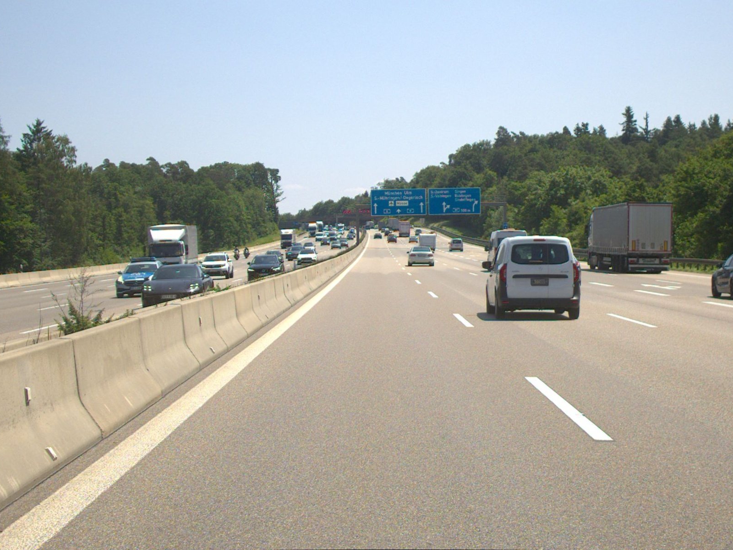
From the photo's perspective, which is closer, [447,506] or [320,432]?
[447,506]

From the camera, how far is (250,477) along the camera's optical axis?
10432 mm

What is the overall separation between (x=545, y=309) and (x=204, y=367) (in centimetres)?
1550

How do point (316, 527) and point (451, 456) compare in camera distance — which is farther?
point (451, 456)

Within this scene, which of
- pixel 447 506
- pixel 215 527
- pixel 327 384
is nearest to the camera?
pixel 215 527

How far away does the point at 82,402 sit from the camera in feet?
39.3

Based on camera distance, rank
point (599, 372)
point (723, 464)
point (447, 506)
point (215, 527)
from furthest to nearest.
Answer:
point (599, 372), point (723, 464), point (447, 506), point (215, 527)

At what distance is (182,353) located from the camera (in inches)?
695

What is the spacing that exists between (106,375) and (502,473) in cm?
399

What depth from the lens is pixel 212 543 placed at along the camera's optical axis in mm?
8174

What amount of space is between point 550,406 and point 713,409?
156cm

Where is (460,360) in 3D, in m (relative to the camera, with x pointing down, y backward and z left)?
(1.14, -21.15, -1.27)

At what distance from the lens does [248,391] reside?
16545 mm

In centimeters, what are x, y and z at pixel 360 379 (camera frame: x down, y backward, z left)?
(120, -1817, 7)

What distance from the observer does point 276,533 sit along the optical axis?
8.47m

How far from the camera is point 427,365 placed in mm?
20453

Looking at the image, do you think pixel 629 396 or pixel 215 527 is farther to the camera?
pixel 629 396

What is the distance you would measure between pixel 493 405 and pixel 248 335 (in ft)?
31.7

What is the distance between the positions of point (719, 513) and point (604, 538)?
1.01 meters

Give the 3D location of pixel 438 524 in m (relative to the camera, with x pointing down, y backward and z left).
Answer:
(1.38, -8.74, -0.40)

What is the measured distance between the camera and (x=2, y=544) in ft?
26.5

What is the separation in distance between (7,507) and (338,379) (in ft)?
30.7

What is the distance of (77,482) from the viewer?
10198 millimetres
